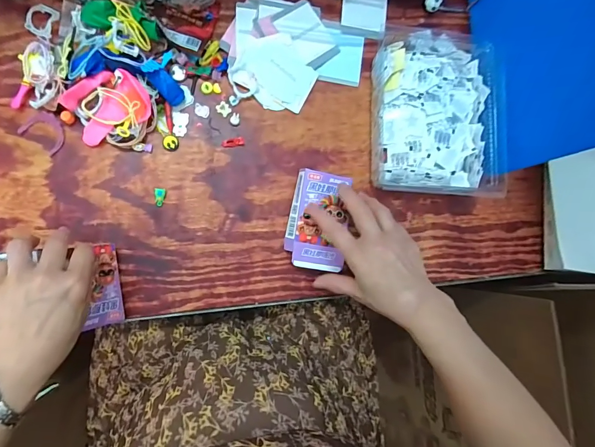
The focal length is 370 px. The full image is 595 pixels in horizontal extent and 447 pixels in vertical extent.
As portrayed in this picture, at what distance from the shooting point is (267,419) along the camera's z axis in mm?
342

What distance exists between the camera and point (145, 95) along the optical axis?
421 mm

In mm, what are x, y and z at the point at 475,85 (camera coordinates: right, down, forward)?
(234, -185, 518)

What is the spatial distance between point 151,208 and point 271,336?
0.224 m

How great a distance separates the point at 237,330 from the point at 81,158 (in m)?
0.290

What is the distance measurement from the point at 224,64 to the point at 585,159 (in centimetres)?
62.6

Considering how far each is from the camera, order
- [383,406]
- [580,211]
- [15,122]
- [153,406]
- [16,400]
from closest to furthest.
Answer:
[16,400] → [153,406] → [15,122] → [580,211] → [383,406]

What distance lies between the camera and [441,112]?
0.496m

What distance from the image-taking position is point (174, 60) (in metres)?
0.457

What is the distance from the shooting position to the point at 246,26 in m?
0.483

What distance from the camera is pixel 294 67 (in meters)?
0.490

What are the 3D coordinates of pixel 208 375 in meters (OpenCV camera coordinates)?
(-0.096, 0.162, 0.383)

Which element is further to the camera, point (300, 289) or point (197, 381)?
point (300, 289)

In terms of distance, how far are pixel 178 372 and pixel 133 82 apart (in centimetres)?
34.3

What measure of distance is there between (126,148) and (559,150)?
1.662 feet

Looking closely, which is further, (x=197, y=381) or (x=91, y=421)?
(x=91, y=421)

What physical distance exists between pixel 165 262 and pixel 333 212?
21.9cm

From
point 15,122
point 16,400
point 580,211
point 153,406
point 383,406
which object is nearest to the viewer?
point 16,400

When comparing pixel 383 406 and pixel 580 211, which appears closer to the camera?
pixel 580 211

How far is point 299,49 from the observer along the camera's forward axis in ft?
1.619

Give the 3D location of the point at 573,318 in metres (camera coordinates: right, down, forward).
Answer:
(0.640, 0.223, 0.933)

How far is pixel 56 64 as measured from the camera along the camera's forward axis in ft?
1.311

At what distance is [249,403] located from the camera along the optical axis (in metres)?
0.351
